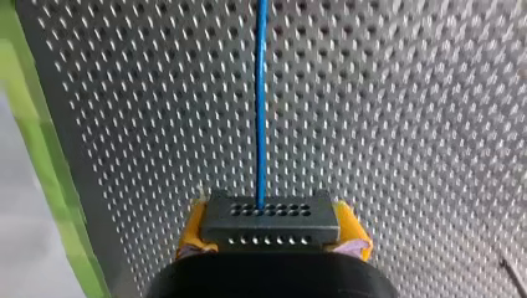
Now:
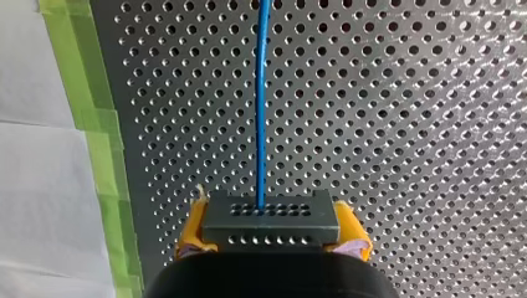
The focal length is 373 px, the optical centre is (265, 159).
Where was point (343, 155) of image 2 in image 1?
[285, 64]
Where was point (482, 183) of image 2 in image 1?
[434, 90]
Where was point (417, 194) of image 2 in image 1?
[365, 105]
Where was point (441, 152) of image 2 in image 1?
[391, 56]
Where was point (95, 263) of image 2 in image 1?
[29, 197]
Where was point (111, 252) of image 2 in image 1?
[43, 184]
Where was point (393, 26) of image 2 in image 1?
out of view
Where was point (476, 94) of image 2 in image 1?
out of view
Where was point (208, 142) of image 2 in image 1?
[130, 51]
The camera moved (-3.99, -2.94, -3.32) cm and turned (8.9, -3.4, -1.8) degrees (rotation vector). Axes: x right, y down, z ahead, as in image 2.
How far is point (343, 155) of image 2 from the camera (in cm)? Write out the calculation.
Match in image 1: (285, 64)
Lens distortion: small
Without the rotation = (285, 64) rotated by (-8.9, 3.4, 1.8) degrees = (309, 124)
Parallax in x = 309 − 343 = -34 px
Pixels from centre = 309 − 265 = 44 px
Depth = (focal length × move right − pixels from centre × move ahead) ÷ parallax = (373 × (-3.99) − 44 × (-3.32)) ÷ (-34) = (-1488.27 − (-146.08)) ÷ (-34) = -1342.19 ÷ (-34) = 39.5 cm
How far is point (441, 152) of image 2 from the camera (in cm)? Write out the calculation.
Match in image 1: (391, 56)
Lens distortion: small
Without the rotation = (391, 56) rotated by (-8.9, 3.4, 1.8) degrees = (414, 119)
Parallax in y = 119 − 152 = -33 px
Pixels from centre = 119 − 159 = -40 px
Depth = (focal length × move down − pixels from centre × move ahead) ÷ parallax = (373 × (-2.94) − (-40) × (-3.32)) ÷ (-33) = (-1096.62 − 132.8) ÷ (-33) = -1229.42 ÷ (-33) = 37.3 cm
